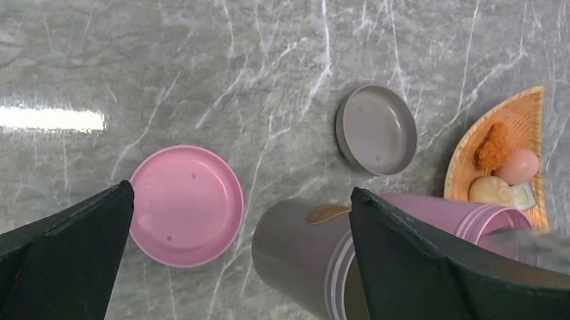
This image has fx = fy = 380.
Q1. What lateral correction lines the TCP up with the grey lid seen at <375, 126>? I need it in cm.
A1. It comes to 15.1 cm right.

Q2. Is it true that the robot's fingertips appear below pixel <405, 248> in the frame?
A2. No.

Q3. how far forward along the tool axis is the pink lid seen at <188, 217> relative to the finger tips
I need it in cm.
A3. Approx. 10.4 cm.

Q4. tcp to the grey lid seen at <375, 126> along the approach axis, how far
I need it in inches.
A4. Still 9.6 in.

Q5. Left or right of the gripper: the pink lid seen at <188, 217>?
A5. The pink lid seen at <188, 217>? left.

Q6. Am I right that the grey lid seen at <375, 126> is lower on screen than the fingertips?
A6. No.

